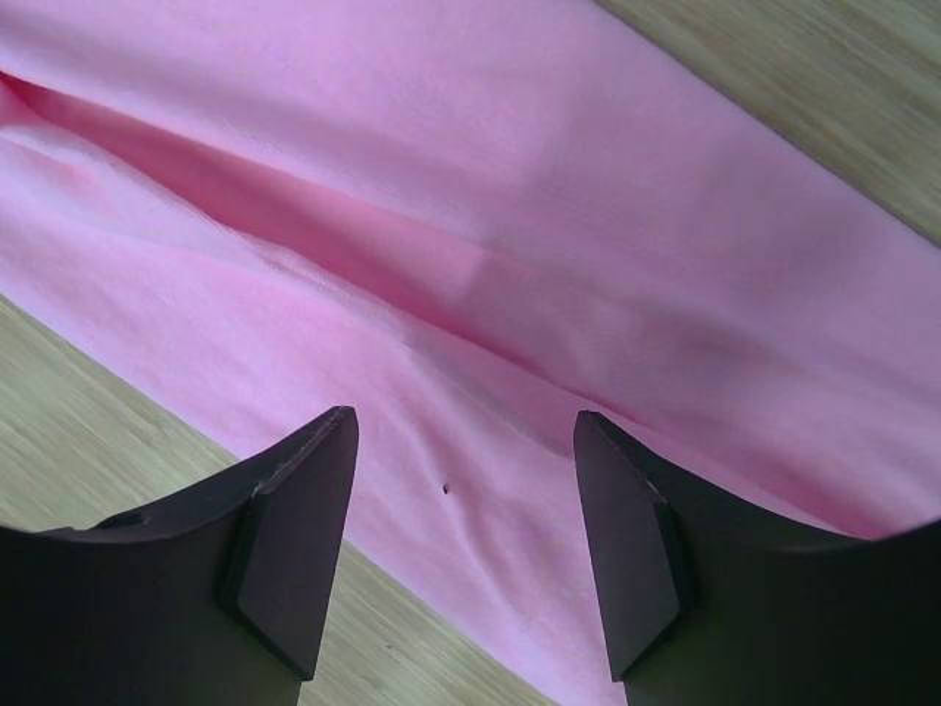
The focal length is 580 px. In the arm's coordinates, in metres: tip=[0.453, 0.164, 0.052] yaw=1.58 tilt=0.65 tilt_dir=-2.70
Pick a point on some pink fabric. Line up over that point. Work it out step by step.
Pink fabric: at (472, 221)
Going straight down, the gripper lands at: (498, 377)
Offset right in the picture ≈ -0.009 m
Offset up in the picture ≈ 0.048 m
Picture right, in the arm's axes = (cos(yaw), sin(yaw)) = (cos(1.58), sin(1.58)) = (-0.009, 1.000)
Picture up, in the arm's axes = (-sin(yaw), cos(yaw)) = (-1.000, -0.009)
Move = offset right * picture right + offset up * picture up = -0.009 * (-0.009, 1.000) + 0.048 * (-1.000, -0.009) = (-0.048, -0.009) m
Target = tip + move = (0.453, 0.164) + (-0.048, -0.009) = (0.405, 0.155) m
Distance to move = sqrt((-0.048)^2 + (-0.009)^2) = 0.049 m
Already lined up (within 0.02 m)? 0.049 >= 0.02, so no
